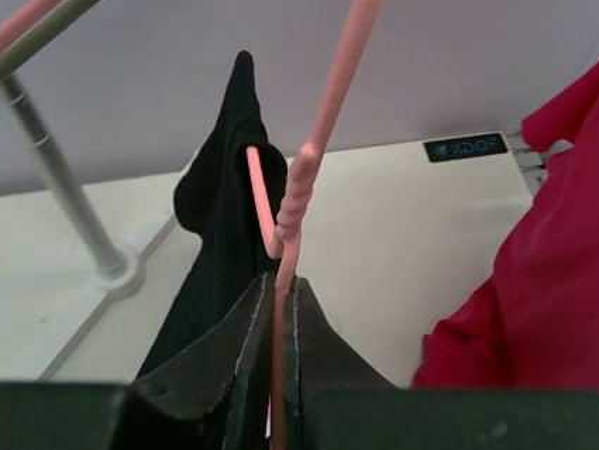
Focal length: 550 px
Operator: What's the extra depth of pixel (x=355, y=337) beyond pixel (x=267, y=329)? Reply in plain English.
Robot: The additional distance from the camera to pixel (x=355, y=337), beyond pixel (x=267, y=329), is 494 millimeters.
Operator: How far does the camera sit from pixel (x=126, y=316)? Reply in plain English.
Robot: The z-distance from the camera to pixel (x=126, y=316) is 604 millimeters.
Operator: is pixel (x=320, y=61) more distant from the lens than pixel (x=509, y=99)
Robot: no
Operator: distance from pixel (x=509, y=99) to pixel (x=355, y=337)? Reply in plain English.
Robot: Straight-line distance, pixel (x=509, y=99) to pixel (x=355, y=337): 369 millimeters.
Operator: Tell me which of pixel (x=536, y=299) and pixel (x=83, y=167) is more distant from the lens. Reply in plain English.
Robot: Of pixel (x=536, y=299) and pixel (x=83, y=167), the one farther from the camera is pixel (x=83, y=167).
